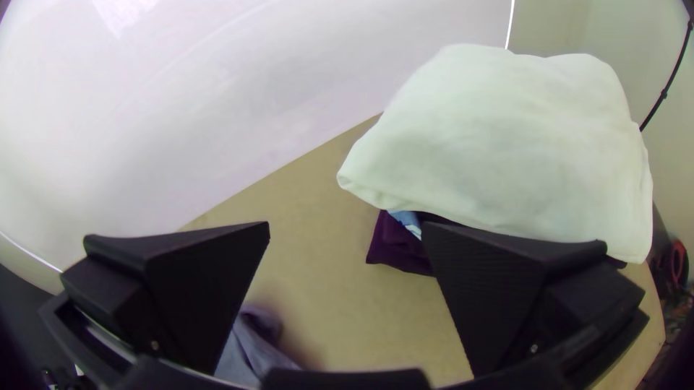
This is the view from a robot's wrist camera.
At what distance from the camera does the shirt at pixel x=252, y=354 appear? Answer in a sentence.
Seen from the camera, the shirt at pixel x=252, y=354 lies at a depth of 0.209 m.
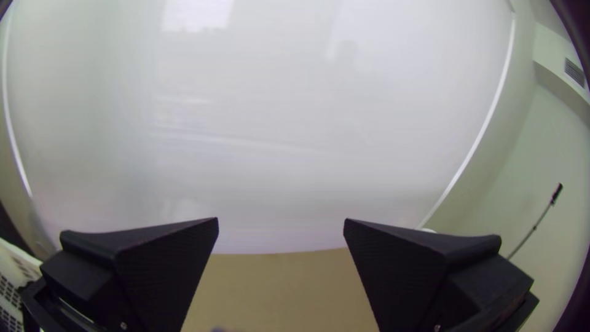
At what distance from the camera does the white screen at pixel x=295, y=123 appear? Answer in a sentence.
Seen from the camera, the white screen at pixel x=295, y=123 lies at a depth of 0.463 m.
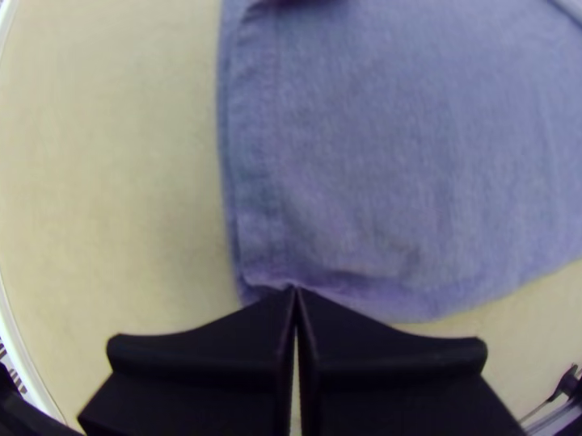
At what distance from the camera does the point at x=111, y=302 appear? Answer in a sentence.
Seen from the camera, the point at x=111, y=302 lies at a depth of 0.127 m.
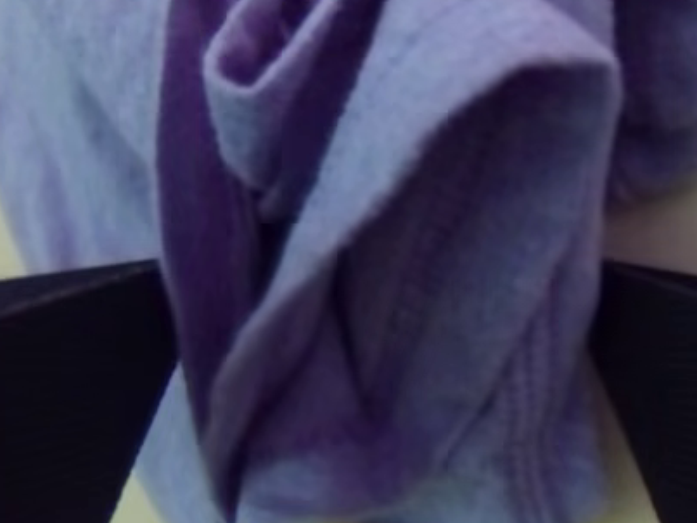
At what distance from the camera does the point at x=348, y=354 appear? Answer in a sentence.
Seen from the camera, the point at x=348, y=354 lies at a depth of 0.093 m.
